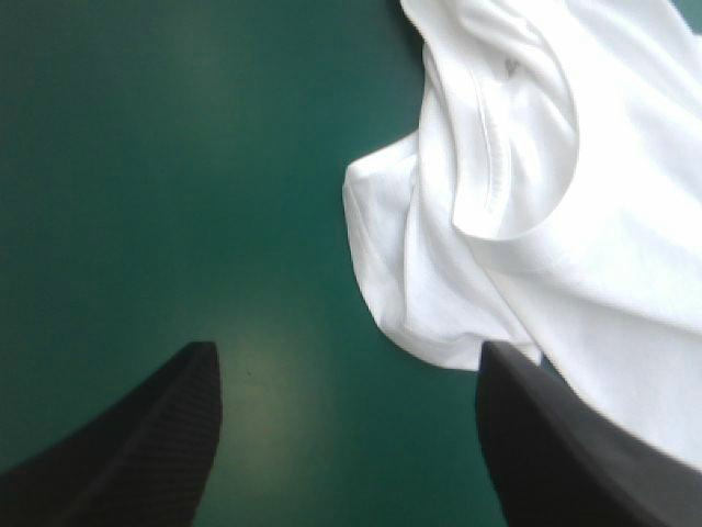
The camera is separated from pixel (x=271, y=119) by 0.34 m.
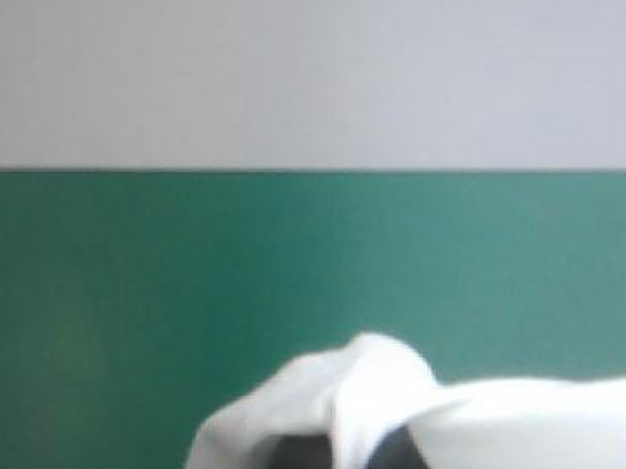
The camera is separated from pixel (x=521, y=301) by 0.53 m.
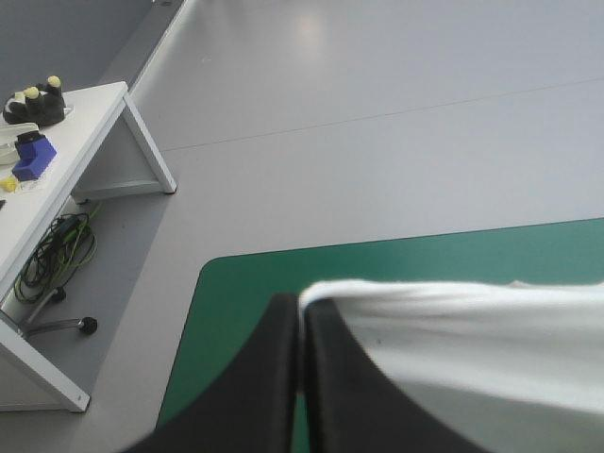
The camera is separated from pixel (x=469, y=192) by 0.83 m.
